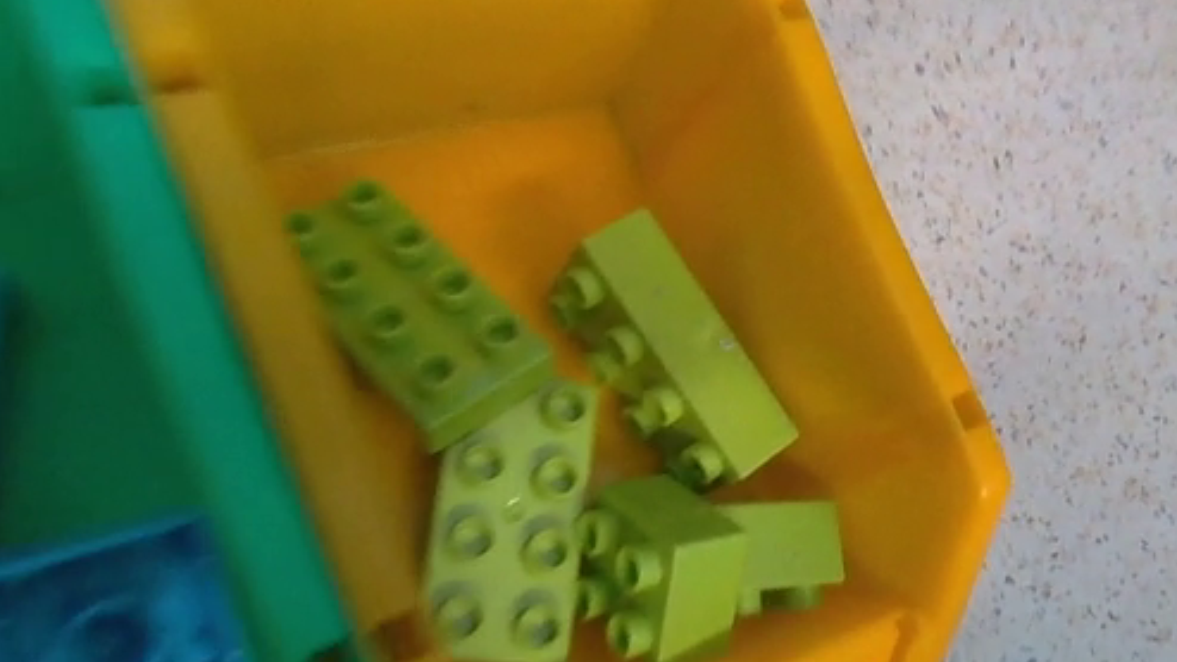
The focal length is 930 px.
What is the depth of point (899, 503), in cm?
19.6
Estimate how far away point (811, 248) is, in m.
0.194
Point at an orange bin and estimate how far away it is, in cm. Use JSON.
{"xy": [542, 63], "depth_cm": 21.4}
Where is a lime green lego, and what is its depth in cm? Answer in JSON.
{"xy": [415, 317], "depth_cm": 19.2}
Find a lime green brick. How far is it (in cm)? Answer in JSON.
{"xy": [499, 572], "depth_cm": 19.1}
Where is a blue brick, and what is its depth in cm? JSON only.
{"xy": [103, 656], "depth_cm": 13.4}
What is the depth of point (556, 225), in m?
0.235
